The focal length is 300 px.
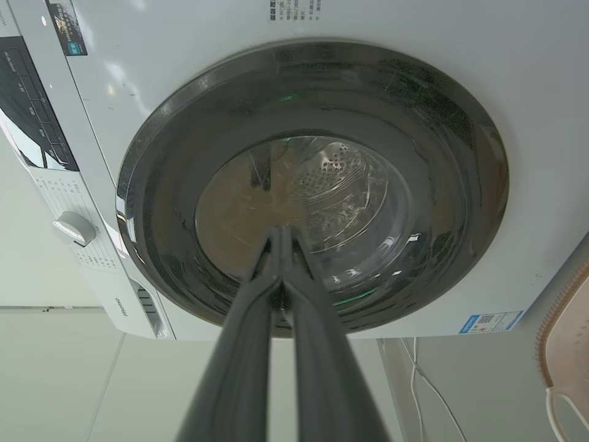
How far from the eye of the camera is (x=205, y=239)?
0.447 metres

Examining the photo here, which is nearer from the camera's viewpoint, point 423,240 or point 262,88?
point 262,88

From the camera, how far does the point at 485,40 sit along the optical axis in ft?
1.036

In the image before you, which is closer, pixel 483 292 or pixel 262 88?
pixel 262 88

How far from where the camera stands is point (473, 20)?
0.993 ft

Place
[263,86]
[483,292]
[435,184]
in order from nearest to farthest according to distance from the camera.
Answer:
[263,86] < [435,184] < [483,292]

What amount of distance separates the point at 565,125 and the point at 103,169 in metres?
0.590

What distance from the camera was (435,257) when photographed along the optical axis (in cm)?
45.4

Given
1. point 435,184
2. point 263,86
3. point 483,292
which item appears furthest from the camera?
point 483,292

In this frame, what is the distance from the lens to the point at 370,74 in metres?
0.280

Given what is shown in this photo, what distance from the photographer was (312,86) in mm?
285

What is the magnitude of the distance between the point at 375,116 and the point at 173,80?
215 millimetres

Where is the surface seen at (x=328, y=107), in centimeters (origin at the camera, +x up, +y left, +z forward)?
(11.4, -3.3, 30.6)

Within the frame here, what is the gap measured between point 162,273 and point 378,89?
1.222ft

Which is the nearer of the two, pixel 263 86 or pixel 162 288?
pixel 263 86

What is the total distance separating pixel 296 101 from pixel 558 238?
0.487 m

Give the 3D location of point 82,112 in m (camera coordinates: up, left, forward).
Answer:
(0.130, 0.253, 0.344)

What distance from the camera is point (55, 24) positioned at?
291 mm

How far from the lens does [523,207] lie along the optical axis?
455mm

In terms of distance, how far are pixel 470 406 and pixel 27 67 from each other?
118.7 cm

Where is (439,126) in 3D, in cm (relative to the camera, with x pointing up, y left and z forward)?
(9.9, -15.1, 32.4)

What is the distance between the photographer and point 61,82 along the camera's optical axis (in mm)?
326

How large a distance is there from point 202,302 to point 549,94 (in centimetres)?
54.2
